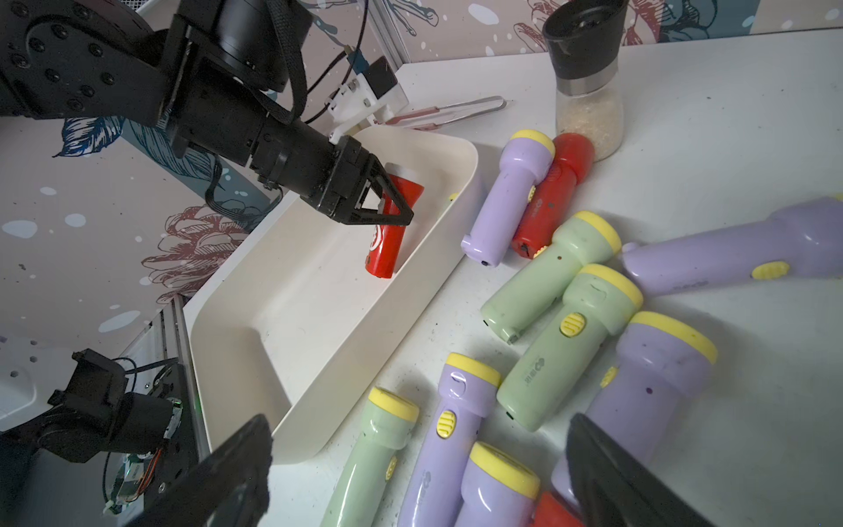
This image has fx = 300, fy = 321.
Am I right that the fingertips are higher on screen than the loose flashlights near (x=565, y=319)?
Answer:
no
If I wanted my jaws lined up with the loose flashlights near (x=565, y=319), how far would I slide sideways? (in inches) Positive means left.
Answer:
-4.1
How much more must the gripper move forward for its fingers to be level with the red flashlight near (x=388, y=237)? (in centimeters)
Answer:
24.5
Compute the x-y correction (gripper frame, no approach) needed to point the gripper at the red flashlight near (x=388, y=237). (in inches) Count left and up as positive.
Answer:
(+1.5, -1.5)
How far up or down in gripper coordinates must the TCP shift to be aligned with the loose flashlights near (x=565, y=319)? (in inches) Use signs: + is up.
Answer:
-1.7
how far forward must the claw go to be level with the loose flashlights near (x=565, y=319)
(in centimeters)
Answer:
11.2
